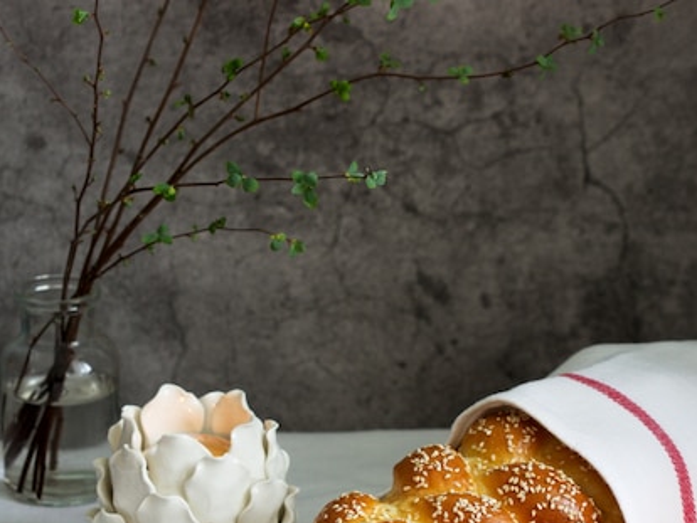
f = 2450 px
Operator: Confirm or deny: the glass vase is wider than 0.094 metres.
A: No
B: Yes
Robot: A
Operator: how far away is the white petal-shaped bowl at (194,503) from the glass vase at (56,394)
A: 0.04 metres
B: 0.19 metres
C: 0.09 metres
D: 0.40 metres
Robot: B
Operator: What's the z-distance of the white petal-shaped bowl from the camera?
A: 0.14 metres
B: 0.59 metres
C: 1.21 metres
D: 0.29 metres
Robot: C
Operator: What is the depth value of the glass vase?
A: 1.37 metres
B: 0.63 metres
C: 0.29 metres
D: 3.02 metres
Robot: A
